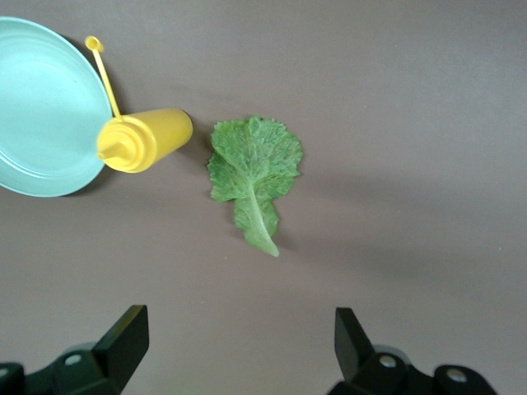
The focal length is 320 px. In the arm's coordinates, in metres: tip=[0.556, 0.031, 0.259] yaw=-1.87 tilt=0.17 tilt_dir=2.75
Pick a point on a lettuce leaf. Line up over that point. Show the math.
Lettuce leaf: pixel (254, 170)
Spot straight below the gripper: (257, 192)
Error right in the image ≈ -0.004 m
Error up in the image ≈ 0.028 m
Image right, in the arm's axes = (cos(yaw), sin(yaw)) = (cos(-1.87), sin(-1.87)) = (-0.295, -0.956)
Image up, in the arm's axes = (-sin(yaw), cos(yaw)) = (0.956, -0.295)
Move = error right * image right + error up * image up = -0.004 * (-0.295, -0.956) + 0.028 * (0.956, -0.295) = (0.028, -0.004) m
Goal = tip + move = (0.556, 0.031) + (0.028, -0.004) = (0.584, 0.027) m
Distance to move = sqrt(0.028^2 + (-0.004)^2) = 0.028 m
Lined up already (within 0.02 m)? 0.028 >= 0.02, so no
